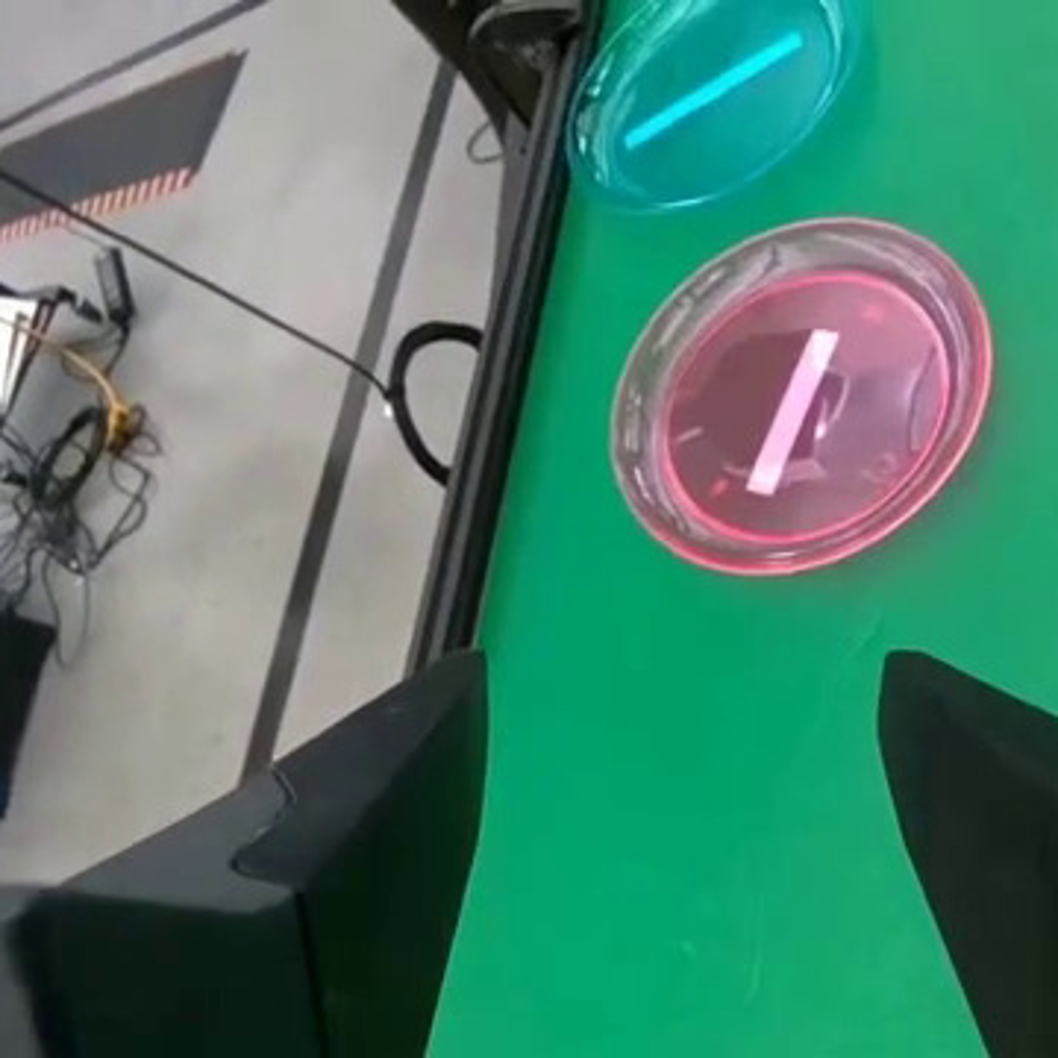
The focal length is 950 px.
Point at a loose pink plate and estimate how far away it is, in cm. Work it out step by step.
Location: (803, 398)
Endpoints: (659, 539), (942, 256)
Size in the image = √((942 − 659)² + (539 − 256)²) = 400 px
Actual size ≈ 15.3 cm
Distance from the camera = focal length × actual size ÷ size in the image = 950 × 15.3 ÷ 400 = 36.3 cm
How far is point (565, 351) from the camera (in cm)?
46.8
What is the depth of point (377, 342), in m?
2.024
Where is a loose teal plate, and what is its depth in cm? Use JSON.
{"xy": [709, 72], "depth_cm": 48.5}
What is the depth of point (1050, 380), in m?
0.338
